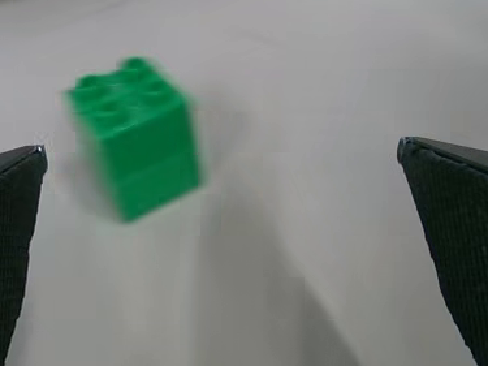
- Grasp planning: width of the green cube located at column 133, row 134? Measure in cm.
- 3.2cm
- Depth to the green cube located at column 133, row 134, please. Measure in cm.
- 15.5cm
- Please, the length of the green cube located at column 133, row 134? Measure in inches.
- 1.9in
